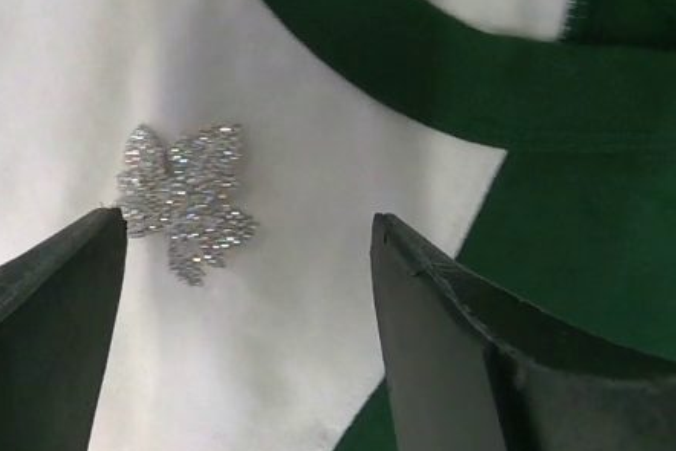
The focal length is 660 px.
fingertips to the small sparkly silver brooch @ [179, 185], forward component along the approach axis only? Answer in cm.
1.7
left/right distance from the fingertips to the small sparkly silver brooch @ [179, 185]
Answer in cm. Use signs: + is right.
-1.7
